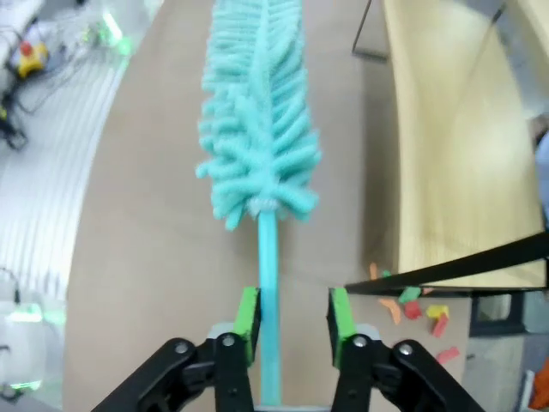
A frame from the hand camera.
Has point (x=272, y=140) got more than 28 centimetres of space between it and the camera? Nope.
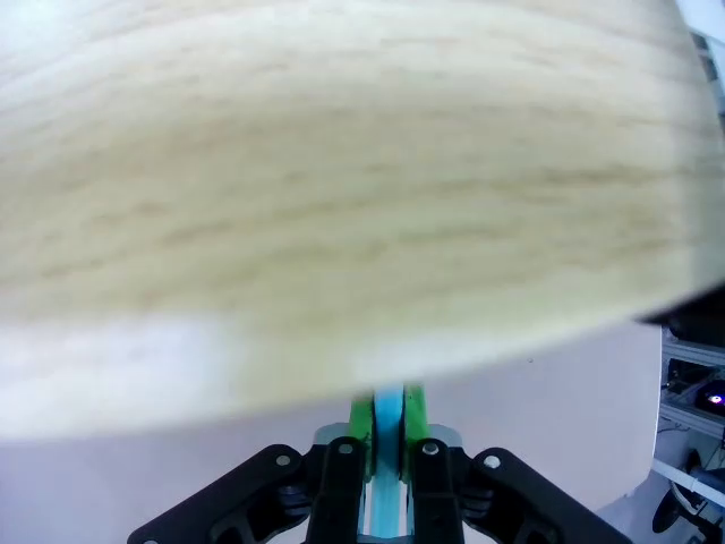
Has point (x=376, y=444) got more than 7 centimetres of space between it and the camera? Yep.
